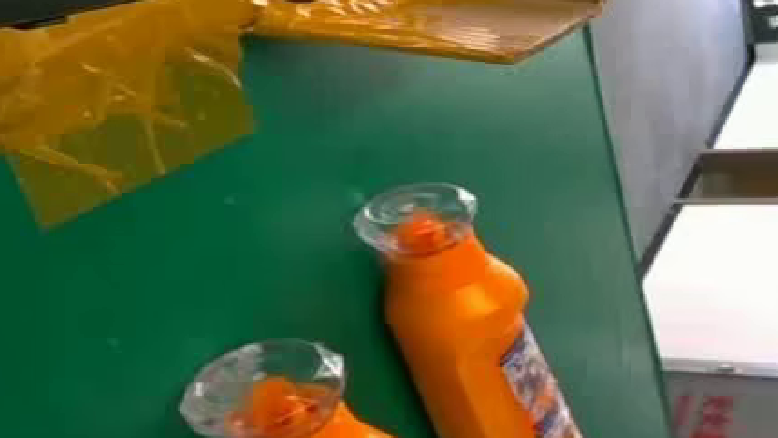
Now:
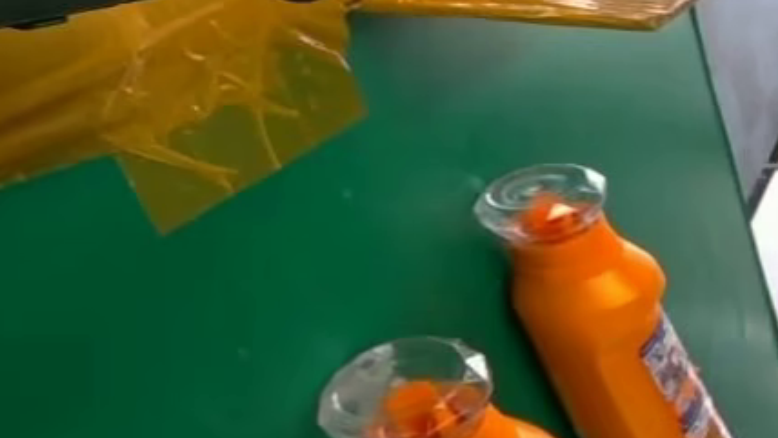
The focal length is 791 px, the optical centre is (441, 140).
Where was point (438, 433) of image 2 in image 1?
[288, 421]
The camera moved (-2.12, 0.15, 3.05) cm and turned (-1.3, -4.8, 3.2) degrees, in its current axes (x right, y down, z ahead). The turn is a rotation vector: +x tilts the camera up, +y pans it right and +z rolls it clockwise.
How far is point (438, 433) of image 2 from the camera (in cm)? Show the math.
Match in image 1: (288, 421)
Lens distortion: small
Corrected for the turn = (288, 421) rotated by (1.3, 4.8, -3.2) degrees = (372, 404)
Disparity in x = 372 - 438 = -66 px
Pixels from centre = 372 - 441 = -69 px
Depth = (focal length × move right - pixels from centre × move ahead) / disparity = (791 × (-2.12) - (-69) × 3.05) / (-66) = (-1676.92 - (-210.45)) / (-66) = -1466.47 / (-66) = 22.2 cm
